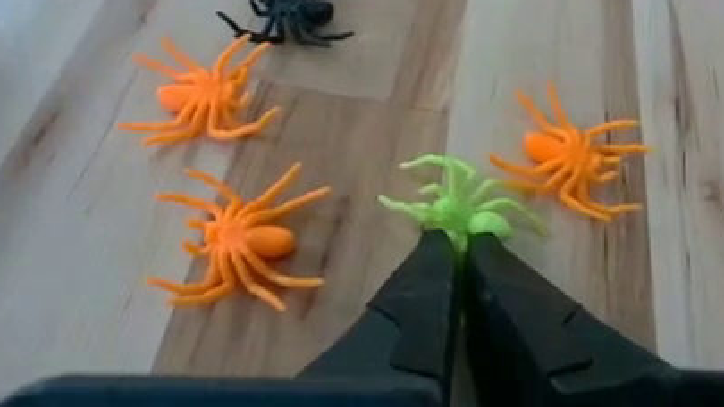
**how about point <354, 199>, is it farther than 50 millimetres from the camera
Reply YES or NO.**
YES.

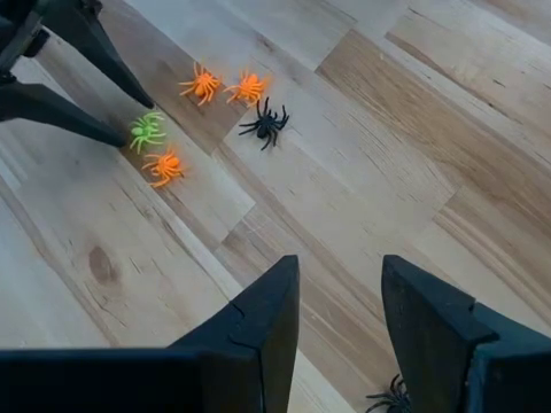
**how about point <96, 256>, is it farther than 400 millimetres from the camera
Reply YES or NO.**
NO.

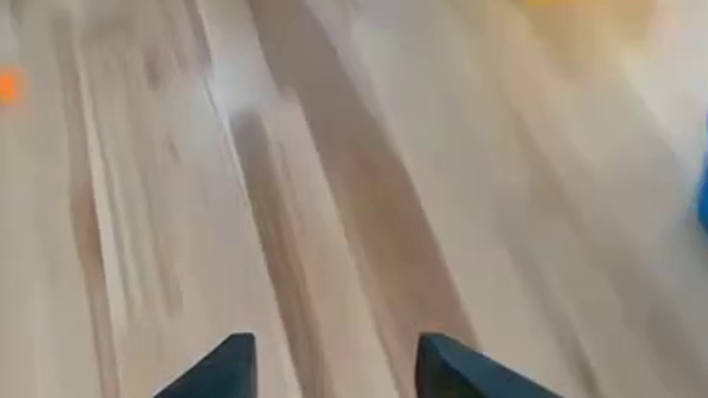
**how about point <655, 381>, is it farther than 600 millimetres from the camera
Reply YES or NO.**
NO.

